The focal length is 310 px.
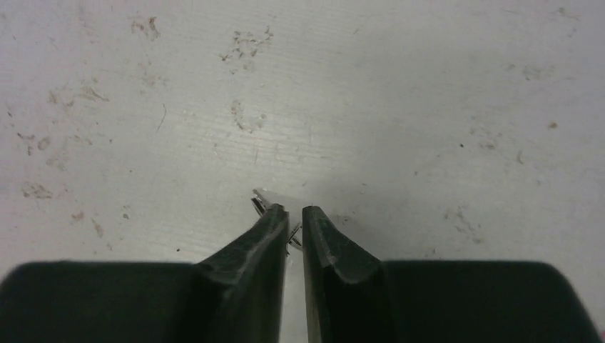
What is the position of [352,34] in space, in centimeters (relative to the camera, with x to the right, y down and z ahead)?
(3.4, -8.9, 20.2)

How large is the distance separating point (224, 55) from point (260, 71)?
0.03 metres

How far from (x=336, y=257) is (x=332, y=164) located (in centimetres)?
12.1

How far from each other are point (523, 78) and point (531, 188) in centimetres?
7.0

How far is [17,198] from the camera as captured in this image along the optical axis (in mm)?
208

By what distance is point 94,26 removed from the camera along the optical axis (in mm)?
210

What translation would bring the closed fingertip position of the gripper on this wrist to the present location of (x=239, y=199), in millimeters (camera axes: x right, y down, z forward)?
(-36, 0, 52)

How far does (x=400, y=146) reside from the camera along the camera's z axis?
0.650ft

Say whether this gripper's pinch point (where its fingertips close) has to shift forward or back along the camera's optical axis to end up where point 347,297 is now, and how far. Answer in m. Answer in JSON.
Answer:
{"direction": "back", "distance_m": 0.096}

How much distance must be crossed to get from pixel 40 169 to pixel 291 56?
0.19 meters

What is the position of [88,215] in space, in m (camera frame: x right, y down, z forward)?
(-0.142, 0.030, 0.205)

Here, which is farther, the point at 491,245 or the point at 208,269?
the point at 491,245

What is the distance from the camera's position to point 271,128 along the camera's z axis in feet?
0.66

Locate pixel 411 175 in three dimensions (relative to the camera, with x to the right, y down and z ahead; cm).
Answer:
(7.1, 0.3, 19.7)

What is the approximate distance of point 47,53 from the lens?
0.690ft

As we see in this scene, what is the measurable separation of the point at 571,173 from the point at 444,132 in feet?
0.27

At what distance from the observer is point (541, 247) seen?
0.19 meters

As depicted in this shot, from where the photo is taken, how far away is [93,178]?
20.6cm

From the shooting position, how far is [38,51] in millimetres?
211

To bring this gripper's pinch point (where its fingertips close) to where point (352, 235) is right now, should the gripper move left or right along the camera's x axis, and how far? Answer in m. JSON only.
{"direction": "right", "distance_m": 0.036}

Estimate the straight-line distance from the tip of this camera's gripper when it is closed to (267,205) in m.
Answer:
0.05

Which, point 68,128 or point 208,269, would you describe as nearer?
point 208,269

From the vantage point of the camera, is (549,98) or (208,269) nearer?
(208,269)

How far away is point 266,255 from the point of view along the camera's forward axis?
0.328ft
